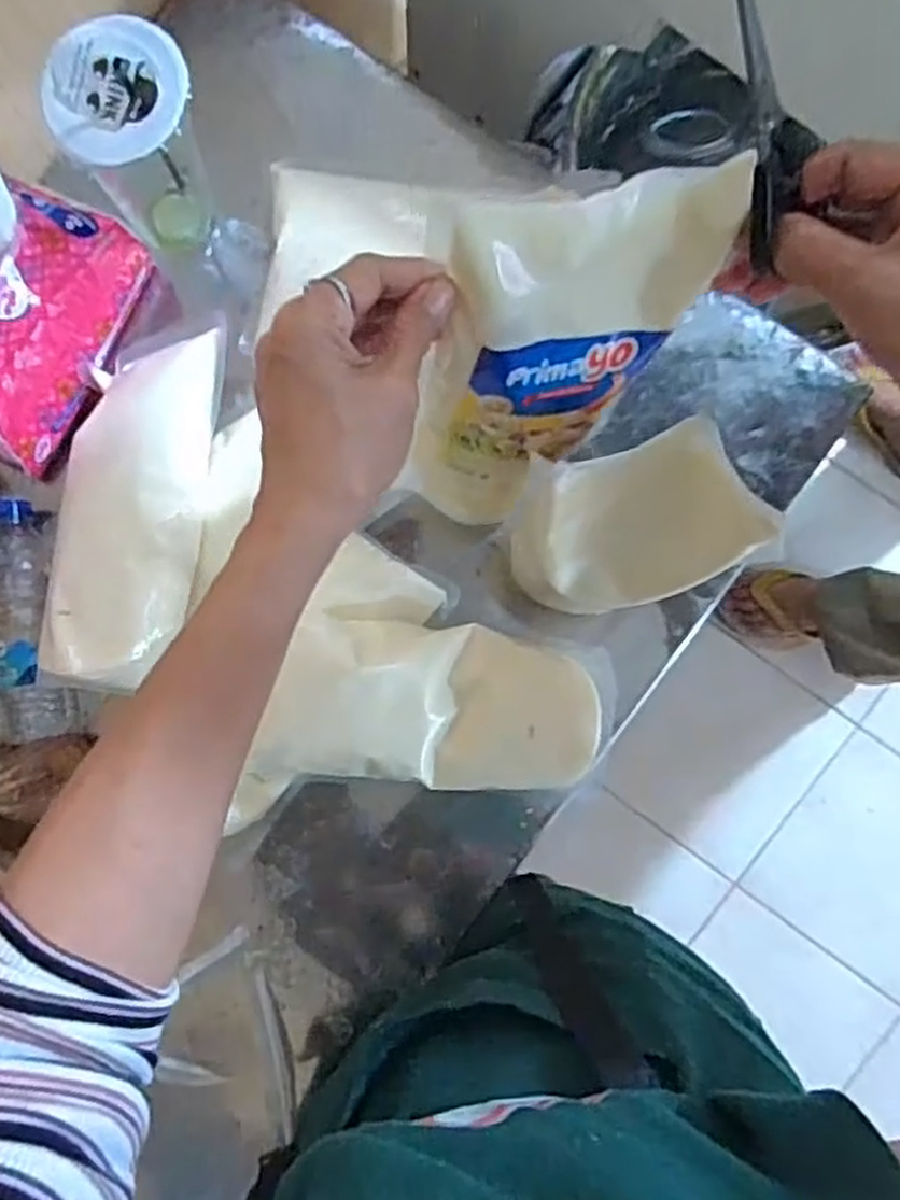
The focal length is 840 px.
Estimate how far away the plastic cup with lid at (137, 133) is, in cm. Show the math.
Edges: (117, 14), (156, 251)
Actual span ≈ 16.3 cm
Span in pixels = √((156 − 117)² + (251 − 14)²) = 240 px
Depth = focal length × actual span ÷ span in pixels = 840 × 16.3 ÷ 240 = 57.0 cm
